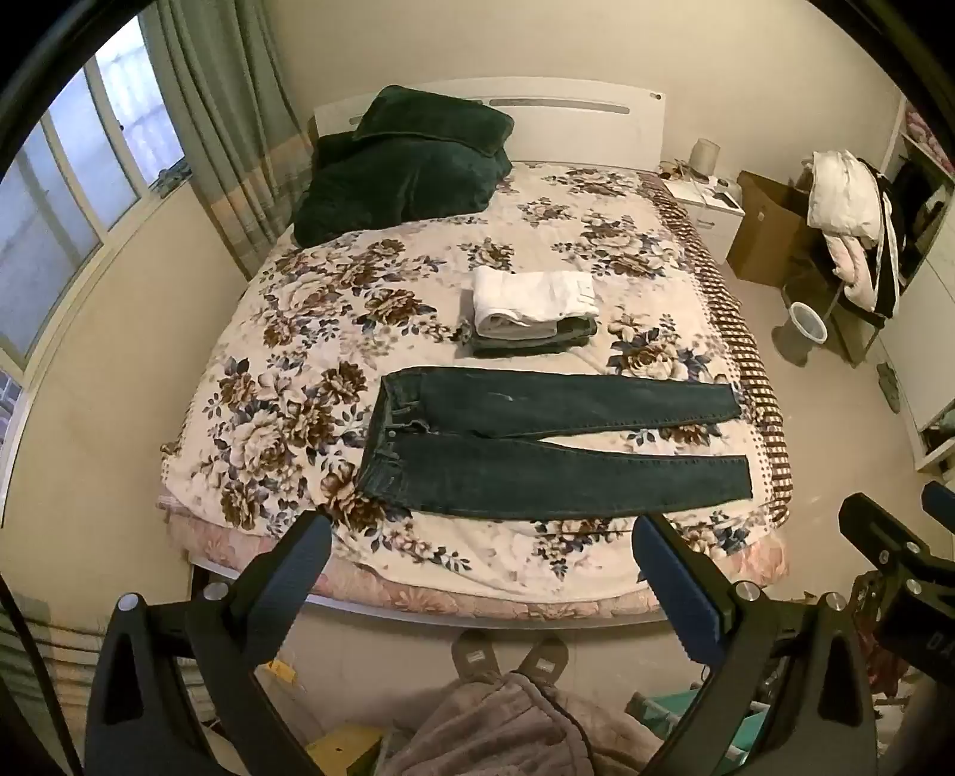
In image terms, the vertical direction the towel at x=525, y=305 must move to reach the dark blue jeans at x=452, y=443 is down.
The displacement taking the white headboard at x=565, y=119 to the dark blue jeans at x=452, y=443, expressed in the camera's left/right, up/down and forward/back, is 457 millimeters left, 1405 millimeters down and 533 millimeters back.
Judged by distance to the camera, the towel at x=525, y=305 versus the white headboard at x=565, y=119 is closer.
